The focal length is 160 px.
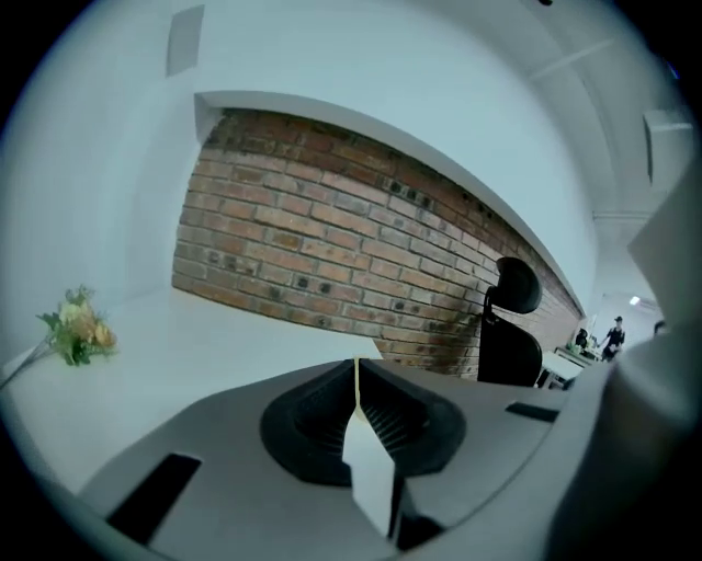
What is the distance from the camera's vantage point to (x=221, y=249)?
0.46 metres

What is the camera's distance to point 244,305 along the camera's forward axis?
0.51 m

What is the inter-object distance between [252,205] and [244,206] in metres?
0.03

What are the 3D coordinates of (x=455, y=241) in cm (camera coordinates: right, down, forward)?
(43.3, -16.3, 62.6)

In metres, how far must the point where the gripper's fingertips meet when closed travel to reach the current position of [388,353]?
0.61

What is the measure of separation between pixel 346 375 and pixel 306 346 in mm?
396

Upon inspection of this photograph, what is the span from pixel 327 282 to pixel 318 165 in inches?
15.43

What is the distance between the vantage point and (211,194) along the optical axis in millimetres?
422

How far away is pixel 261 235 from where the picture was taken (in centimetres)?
48.4

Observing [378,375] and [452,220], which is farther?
[452,220]

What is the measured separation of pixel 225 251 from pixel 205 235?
9.8 cm

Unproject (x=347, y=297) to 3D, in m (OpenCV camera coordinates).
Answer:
(-0.020, 0.061, 0.575)

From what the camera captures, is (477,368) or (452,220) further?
(477,368)

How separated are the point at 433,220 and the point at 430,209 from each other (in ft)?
0.15

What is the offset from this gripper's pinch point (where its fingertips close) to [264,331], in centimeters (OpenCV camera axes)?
(-27.0, 10.0, 33.8)

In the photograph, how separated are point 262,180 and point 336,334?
58.3 cm

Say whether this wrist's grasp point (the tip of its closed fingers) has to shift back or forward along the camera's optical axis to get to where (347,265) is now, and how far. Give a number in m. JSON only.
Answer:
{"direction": "forward", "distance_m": 0.446}

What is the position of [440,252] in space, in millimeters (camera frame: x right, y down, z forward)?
(352, -111, 619)

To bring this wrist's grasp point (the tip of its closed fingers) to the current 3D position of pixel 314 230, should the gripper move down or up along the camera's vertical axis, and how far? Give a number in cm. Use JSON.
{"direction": "up", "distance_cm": 21.3}

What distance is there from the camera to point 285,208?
485 millimetres

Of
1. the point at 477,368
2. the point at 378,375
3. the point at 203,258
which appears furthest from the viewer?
the point at 477,368

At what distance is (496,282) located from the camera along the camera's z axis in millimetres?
724

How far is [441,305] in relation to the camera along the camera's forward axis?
66.3 cm

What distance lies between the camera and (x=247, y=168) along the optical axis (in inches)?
17.01

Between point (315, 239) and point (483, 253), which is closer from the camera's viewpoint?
point (315, 239)

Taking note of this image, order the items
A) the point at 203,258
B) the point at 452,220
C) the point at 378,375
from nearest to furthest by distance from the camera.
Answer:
the point at 378,375 < the point at 203,258 < the point at 452,220

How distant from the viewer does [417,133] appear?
372 millimetres
